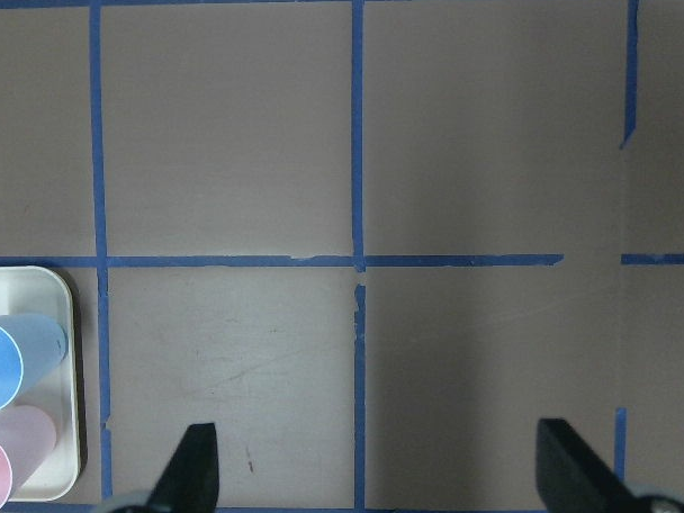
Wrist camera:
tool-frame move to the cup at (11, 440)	28 cm left / 13 cm down / 26 cm forward.
